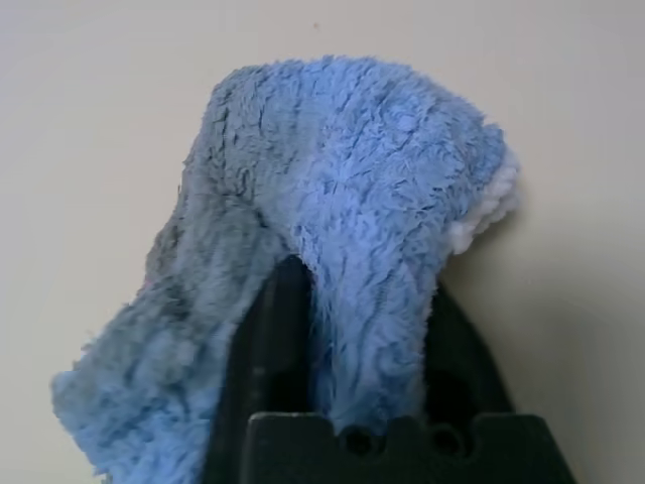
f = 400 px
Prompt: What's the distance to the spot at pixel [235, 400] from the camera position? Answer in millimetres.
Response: Approximately 73 millimetres.

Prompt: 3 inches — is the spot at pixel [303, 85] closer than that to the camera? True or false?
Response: false

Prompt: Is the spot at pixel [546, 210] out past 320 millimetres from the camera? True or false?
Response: false

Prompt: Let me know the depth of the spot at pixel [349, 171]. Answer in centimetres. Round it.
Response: I'd say 10 centimetres.

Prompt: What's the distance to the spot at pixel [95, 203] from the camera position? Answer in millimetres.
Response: Depth: 172 millimetres.

